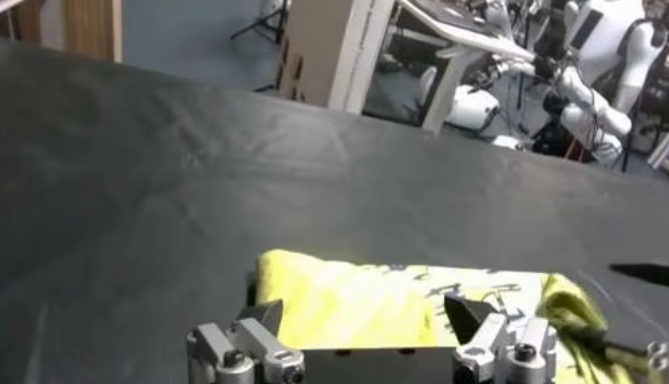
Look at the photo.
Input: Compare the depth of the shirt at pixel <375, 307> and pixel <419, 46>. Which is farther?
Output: Pixel <419, 46>.
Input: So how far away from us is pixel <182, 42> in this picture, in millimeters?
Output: 2968 millimeters.
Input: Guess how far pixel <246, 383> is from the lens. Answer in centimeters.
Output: 15.5 centimeters.
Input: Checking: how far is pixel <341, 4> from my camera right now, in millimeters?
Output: 1203 millimeters.
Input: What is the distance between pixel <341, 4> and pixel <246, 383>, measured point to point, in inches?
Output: 47.1 inches.
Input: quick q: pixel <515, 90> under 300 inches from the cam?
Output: Yep.
